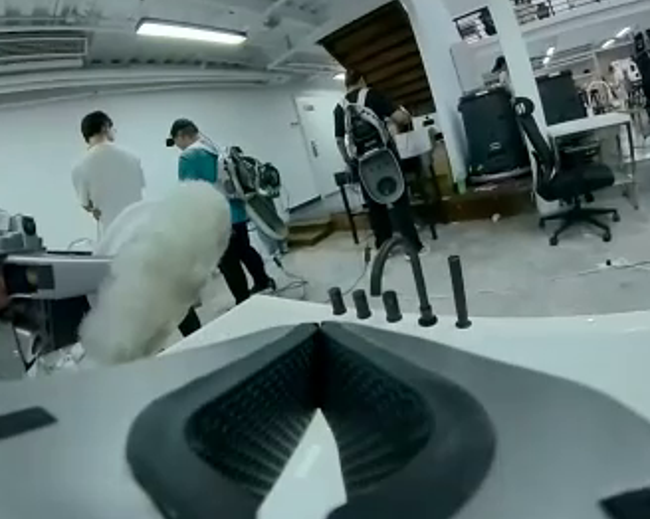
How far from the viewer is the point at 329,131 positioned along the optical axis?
17.472 ft

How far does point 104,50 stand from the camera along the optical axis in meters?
2.157

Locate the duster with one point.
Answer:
(151, 270)

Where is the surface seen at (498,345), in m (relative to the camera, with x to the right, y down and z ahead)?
(0.406, 0.222, 0.681)

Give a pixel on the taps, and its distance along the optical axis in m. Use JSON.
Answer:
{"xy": [393, 308], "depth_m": 0.864}

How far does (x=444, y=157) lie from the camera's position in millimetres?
2987

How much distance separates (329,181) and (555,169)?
3.852m

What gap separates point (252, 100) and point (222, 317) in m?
3.852

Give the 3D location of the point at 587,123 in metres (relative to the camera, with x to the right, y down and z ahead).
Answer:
(2.140, -0.944, 1.781)

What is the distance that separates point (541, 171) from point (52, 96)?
175.13 inches

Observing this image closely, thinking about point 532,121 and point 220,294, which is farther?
point 220,294

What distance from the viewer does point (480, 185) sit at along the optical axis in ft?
9.592

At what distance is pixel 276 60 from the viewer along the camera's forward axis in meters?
3.324

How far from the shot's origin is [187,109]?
324.0 centimetres

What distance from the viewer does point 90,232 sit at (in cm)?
258.7

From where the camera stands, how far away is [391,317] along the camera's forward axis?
2.875 feet

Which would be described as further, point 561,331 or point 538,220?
point 538,220

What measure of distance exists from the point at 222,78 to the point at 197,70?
41.3cm

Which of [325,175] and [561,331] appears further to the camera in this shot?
[325,175]
